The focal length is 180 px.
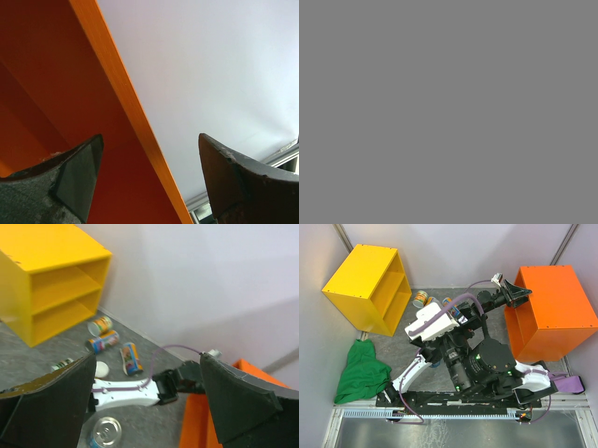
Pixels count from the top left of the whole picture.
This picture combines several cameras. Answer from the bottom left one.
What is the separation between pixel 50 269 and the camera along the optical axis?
528 millimetres

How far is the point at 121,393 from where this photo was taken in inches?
16.33

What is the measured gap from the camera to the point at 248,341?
0.84 metres

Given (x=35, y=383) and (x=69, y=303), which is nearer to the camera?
(x=35, y=383)

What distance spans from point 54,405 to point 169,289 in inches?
30.17

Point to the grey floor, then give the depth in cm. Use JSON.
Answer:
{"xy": [144, 424], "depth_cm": 70.3}

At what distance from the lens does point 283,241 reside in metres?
0.58

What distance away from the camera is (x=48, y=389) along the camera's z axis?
7.9cm

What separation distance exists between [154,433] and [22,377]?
52.1 centimetres

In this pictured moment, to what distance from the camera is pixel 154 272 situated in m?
0.78

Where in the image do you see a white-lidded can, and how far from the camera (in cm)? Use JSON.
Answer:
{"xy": [101, 369], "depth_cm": 69.0}

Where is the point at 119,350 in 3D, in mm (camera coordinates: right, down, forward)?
(-142, 68, 875)

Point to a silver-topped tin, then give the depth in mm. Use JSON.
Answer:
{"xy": [105, 431], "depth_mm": 532}

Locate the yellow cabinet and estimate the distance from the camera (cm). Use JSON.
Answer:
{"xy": [51, 275], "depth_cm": 72.4}

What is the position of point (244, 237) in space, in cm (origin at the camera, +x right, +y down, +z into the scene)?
(31.8, -33.3, 60.7)

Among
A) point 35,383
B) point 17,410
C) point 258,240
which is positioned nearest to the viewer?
point 17,410

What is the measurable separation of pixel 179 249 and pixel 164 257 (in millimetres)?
64

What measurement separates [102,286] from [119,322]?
0.23 meters

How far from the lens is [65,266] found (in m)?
0.56

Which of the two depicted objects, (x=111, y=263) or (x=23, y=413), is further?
(x=111, y=263)

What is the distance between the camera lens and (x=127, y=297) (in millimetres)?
898
